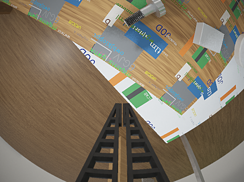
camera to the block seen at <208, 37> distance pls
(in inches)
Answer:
6.2 in.
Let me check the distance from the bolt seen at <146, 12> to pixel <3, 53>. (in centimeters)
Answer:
195.7 cm.
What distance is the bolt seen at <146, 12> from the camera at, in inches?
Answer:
5.7 in.
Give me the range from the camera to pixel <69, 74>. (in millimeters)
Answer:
1184 mm.
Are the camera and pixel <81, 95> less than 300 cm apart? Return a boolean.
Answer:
True
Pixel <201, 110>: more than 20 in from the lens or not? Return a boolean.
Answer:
False
